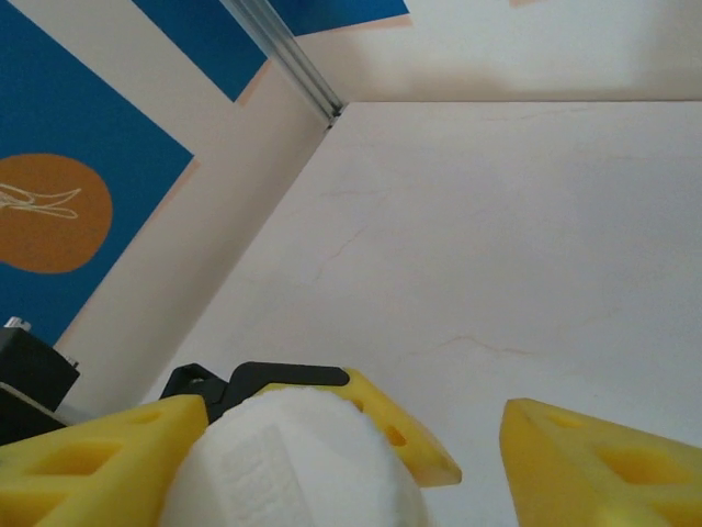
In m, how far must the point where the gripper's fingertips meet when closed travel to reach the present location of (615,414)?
0.296

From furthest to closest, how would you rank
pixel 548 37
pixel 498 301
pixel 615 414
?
pixel 548 37 > pixel 498 301 > pixel 615 414

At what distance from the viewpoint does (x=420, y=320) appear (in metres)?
0.441

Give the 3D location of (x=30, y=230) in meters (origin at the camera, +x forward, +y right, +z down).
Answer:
(0.555, -0.415, -0.043)

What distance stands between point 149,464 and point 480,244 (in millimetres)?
418

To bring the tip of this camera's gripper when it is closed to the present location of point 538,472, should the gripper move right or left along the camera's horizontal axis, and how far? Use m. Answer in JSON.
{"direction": "right", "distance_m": 0.033}

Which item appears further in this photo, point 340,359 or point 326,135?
point 326,135

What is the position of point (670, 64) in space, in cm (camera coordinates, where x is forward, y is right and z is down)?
(39.5, 29.8, -18.4)

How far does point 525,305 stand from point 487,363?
6.3 centimetres

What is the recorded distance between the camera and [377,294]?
49.1 cm

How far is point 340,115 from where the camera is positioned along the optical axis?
29.52 inches

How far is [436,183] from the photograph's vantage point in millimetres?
529

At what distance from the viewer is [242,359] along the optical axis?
563 mm

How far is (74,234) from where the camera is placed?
0.590 m

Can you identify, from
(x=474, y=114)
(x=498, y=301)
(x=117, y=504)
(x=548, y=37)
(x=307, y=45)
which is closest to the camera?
(x=117, y=504)

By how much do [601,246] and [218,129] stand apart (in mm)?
568

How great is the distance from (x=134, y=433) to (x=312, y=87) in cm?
76.3

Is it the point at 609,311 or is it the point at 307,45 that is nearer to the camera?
the point at 609,311

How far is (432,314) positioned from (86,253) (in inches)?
19.33

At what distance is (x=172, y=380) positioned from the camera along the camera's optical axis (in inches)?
6.00

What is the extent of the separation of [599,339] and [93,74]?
65.5 cm

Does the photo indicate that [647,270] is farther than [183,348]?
No

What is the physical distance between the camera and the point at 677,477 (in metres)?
0.063

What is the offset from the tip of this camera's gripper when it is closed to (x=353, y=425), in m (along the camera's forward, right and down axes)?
(-0.025, -0.001, -0.008)

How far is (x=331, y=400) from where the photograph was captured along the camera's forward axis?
0.073 meters

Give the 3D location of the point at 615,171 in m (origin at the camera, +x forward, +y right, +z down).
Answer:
(0.403, 0.252, -0.086)

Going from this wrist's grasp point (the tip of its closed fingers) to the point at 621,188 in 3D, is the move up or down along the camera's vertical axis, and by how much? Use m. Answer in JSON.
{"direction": "up", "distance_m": 0.102}
